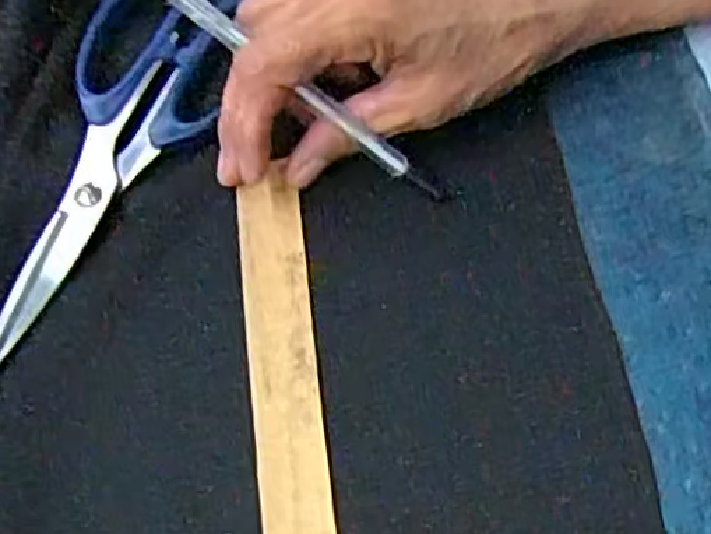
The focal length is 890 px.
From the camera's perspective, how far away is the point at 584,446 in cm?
29.9

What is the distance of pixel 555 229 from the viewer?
335 mm

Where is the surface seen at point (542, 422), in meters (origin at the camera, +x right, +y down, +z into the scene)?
(0.066, 0.055, 0.307)

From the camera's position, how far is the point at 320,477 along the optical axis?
11.98 inches

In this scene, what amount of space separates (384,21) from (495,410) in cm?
13.8

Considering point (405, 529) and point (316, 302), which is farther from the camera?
point (316, 302)

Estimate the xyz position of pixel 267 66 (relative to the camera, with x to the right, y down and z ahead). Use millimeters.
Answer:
(-29, -66, 307)

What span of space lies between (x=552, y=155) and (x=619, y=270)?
0.176 ft

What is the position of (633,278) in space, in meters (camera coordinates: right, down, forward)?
(0.102, 0.004, 0.322)

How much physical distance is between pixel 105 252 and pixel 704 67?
24.6 cm

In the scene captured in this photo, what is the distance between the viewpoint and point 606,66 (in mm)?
360

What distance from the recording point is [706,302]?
0.313m

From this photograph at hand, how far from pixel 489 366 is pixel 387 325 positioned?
1.62 inches

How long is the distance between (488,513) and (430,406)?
0.143 feet

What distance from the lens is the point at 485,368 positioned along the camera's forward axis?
320 mm

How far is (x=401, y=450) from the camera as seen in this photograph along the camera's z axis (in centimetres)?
31.1

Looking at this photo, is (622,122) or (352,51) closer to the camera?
(352,51)

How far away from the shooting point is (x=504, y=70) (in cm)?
32.8

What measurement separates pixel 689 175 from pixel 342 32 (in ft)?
0.458

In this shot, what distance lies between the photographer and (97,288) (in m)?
0.351
